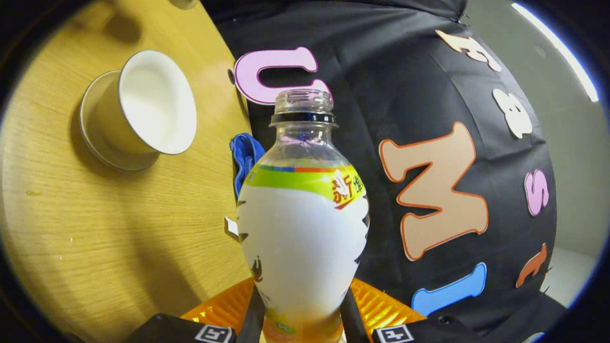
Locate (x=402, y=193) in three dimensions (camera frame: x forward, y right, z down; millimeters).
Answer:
(494, 251, 62)

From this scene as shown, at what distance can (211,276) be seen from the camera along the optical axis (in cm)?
22.4

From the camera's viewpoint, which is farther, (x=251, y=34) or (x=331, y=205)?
(x=251, y=34)

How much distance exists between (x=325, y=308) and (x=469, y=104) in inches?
27.63

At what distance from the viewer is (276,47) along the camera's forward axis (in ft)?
1.914

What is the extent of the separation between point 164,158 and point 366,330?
0.276 meters

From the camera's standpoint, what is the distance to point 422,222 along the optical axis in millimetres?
477

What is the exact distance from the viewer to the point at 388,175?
50.6 centimetres

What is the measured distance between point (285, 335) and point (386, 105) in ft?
1.937

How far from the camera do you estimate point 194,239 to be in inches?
8.89

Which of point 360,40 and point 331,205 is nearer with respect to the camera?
point 331,205

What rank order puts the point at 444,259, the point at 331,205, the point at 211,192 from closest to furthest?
1. the point at 331,205
2. the point at 211,192
3. the point at 444,259

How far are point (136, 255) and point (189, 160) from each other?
179 millimetres

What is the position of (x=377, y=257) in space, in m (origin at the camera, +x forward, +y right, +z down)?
(0.486, 0.194, 0.255)

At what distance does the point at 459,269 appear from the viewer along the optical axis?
0.428 m

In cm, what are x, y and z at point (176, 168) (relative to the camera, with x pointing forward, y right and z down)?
(24.1, -17.0, -0.8)

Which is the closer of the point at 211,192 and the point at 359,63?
the point at 211,192

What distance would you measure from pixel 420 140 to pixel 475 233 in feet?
1.191

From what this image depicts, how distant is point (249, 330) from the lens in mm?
66

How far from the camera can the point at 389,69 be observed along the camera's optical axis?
0.532 meters

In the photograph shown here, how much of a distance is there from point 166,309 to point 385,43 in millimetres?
871

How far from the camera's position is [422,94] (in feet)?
1.651

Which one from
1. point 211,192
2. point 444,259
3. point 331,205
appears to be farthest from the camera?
point 444,259
